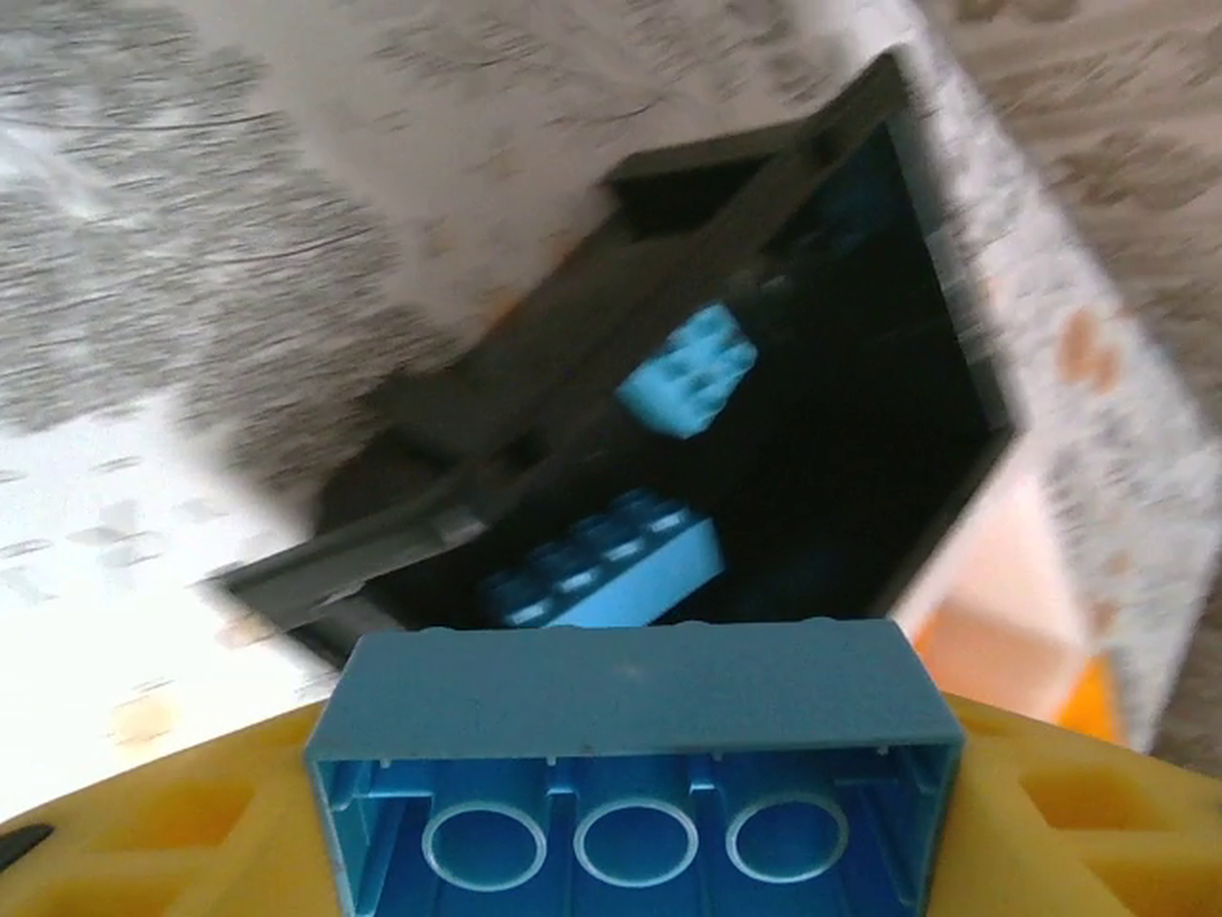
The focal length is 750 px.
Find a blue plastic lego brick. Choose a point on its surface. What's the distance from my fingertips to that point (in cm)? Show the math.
Where the fingertips would meet: at (631, 732), depth ~ 9.4 cm
Blue plastic lego brick: at (690, 768), depth ~ 7.9 cm
Ahead = object depth - fingertip depth = 7.9 - 9.4 = -1.5 cm
Right of the fingertips ~ 0.6 cm
Down from the fingertips ~ -0.2 cm
Distance = sqrt(ahead**2 + right**2 + down**2) = sqrt((-1.5)**2 + 0.6**2 + (-0.2)**2) = 1.6 cm
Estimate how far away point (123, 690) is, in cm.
16.9
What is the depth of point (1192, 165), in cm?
32.5
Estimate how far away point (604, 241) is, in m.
0.208
